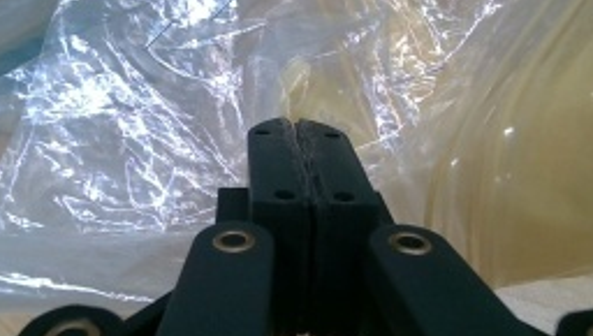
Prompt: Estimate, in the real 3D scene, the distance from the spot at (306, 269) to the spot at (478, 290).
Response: Approximately 2.8 cm

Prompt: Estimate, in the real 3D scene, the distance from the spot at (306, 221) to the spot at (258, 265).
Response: Approximately 1.5 cm

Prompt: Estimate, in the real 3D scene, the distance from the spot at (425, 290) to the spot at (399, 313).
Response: Approximately 0.4 cm

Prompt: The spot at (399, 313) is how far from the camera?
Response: Approximately 6.4 cm

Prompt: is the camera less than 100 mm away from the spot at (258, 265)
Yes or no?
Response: Yes

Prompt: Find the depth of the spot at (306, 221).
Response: Approximately 8.1 cm

